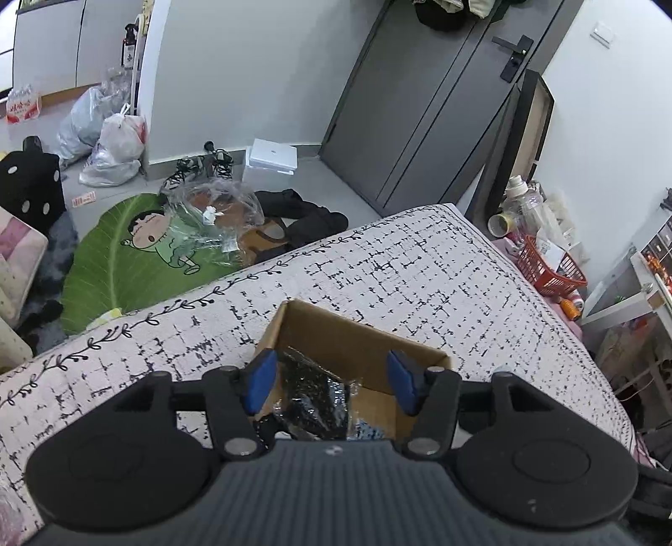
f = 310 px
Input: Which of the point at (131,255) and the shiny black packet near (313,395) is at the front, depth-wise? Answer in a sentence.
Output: Of the shiny black packet near (313,395) and the point at (131,255), the one nearer the lens is the shiny black packet near (313,395).
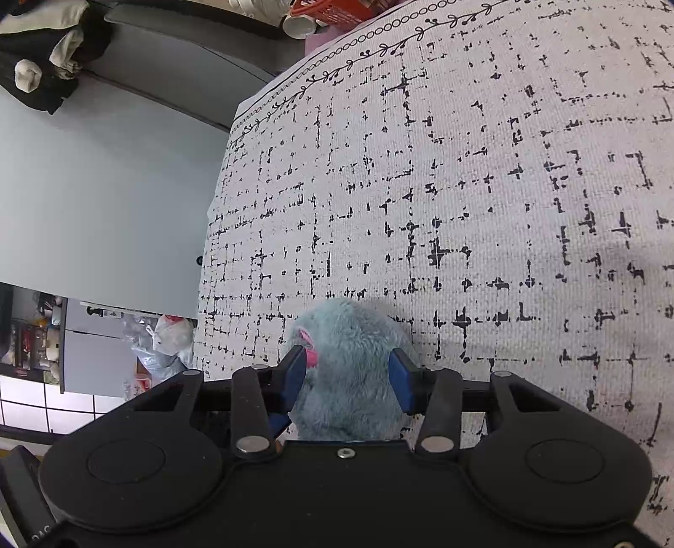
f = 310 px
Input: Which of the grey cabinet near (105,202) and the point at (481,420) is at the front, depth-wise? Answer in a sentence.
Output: Of the point at (481,420) and the grey cabinet near (105,202), the one nearer the lens is the point at (481,420).
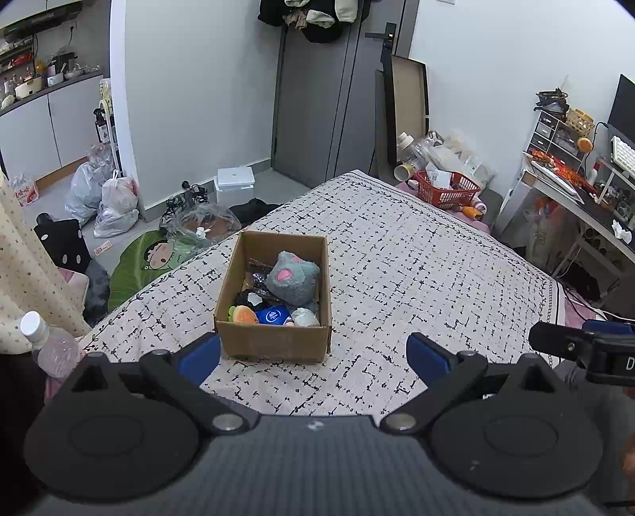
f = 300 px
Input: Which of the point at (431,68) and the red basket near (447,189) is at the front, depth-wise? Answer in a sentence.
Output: Of the red basket near (447,189) and the point at (431,68), the one nearer the lens is the red basket near (447,189).
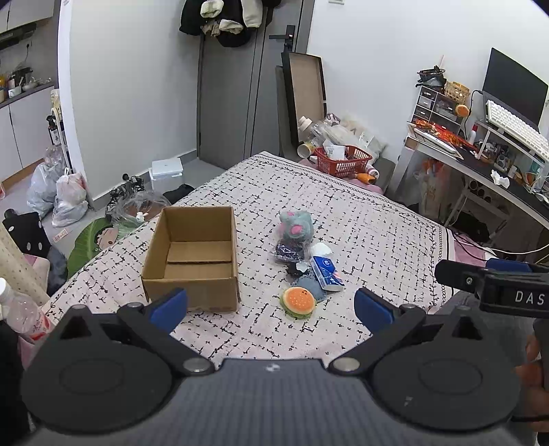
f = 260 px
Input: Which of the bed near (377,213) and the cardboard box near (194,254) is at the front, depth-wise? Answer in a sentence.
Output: Of the cardboard box near (194,254) and the bed near (377,213), the one nearer the lens is the cardboard box.
